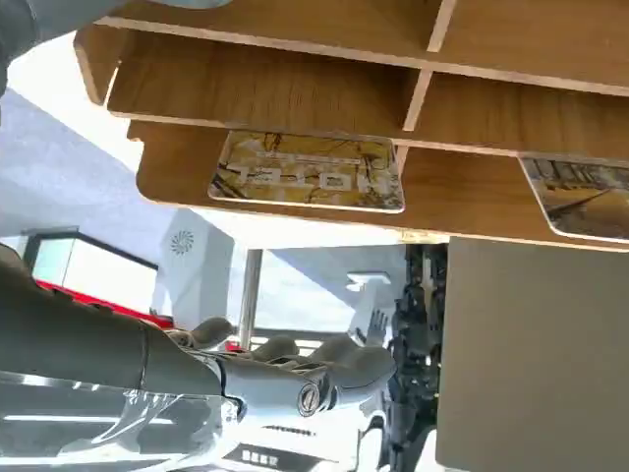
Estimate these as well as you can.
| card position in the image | [308, 171] |
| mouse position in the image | No mouse in this image. |
